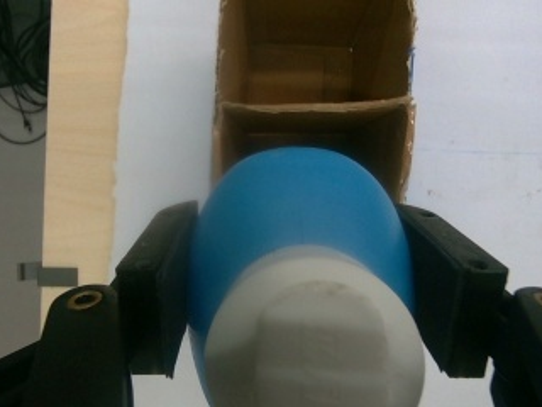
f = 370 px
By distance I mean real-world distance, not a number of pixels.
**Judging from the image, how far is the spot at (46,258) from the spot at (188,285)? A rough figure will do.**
353 mm.

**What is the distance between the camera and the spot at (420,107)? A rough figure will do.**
327 mm.

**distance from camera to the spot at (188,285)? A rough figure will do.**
87 mm.

